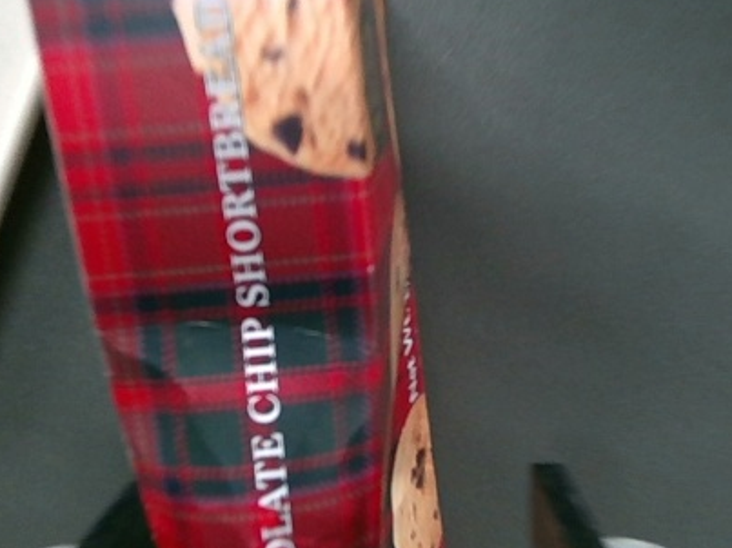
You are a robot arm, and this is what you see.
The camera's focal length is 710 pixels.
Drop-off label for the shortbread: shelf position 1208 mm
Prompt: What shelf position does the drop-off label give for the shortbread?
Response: The label gives a shelf position of 1208 mm.

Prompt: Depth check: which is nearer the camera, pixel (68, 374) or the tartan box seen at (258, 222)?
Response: tartan box seen at (258, 222)

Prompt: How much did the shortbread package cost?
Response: The photo doesn't show a price, so I can't tell.

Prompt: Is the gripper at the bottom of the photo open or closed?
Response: The gripper is open, with its fingers spread apart.

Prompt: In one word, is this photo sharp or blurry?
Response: Blurry

